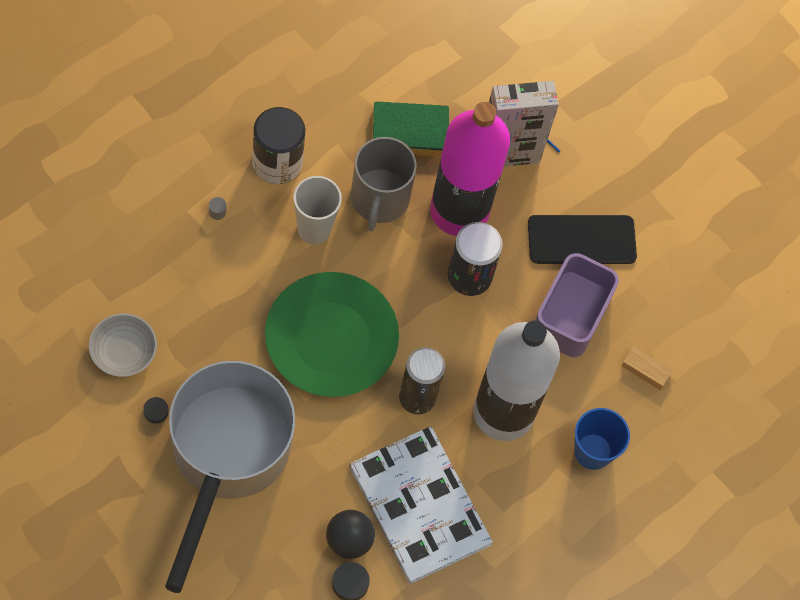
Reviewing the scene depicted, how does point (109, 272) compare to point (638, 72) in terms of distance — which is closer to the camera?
point (109, 272)

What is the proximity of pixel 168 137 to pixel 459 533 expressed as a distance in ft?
2.405

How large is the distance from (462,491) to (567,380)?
0.766 ft

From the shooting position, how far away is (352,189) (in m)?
3.026

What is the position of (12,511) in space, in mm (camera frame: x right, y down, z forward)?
(-528, 288, 2839)

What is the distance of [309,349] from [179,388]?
22.2 centimetres

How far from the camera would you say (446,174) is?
2904 mm

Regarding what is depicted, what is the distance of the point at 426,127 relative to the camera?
3.082 m

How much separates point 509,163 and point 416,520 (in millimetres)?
572

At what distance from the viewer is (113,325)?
2.941m

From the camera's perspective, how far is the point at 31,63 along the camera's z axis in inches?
122.06

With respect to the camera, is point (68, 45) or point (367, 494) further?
point (68, 45)

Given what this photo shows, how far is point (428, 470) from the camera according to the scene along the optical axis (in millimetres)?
2893

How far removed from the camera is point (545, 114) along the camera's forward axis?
295.5 cm

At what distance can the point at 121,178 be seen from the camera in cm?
304.1

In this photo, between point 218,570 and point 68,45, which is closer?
point 218,570

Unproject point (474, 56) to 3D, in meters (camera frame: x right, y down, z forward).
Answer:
(0.113, -0.370, 3.166)
